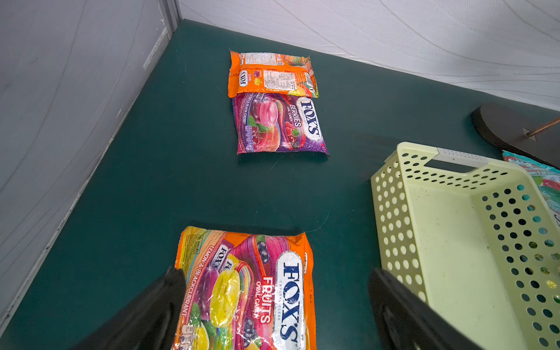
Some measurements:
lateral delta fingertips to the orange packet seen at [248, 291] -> 1.3 inches left
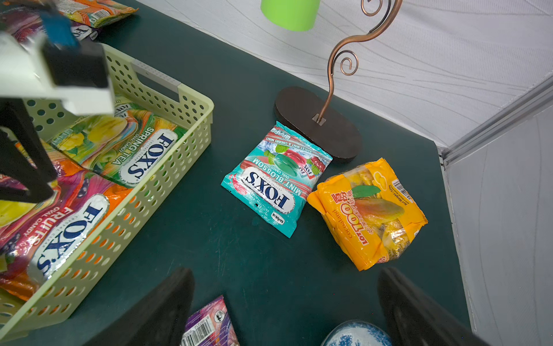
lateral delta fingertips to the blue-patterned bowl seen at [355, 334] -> 3.4 inches right
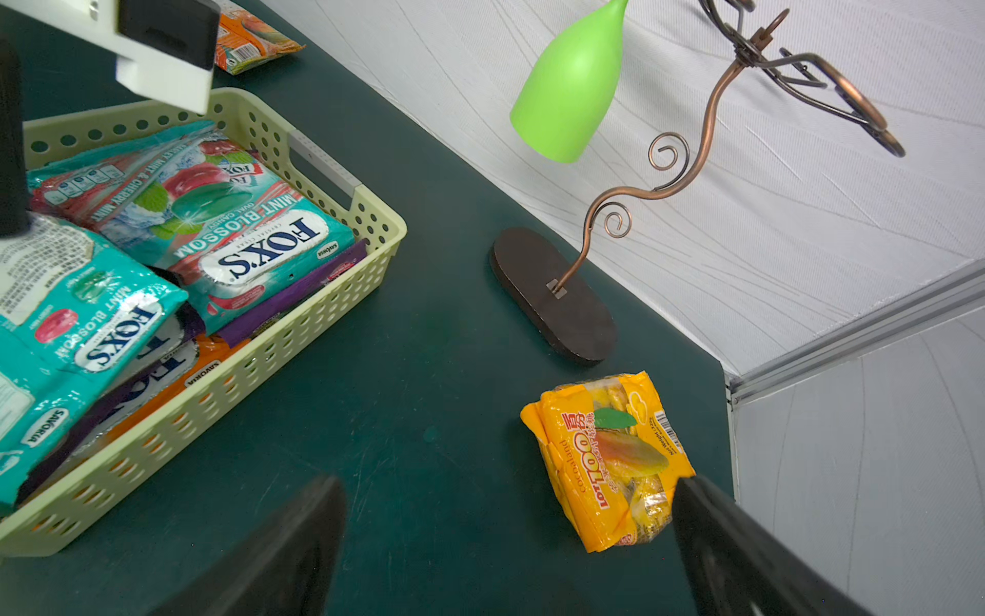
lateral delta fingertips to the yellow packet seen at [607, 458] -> 4.0 inches right
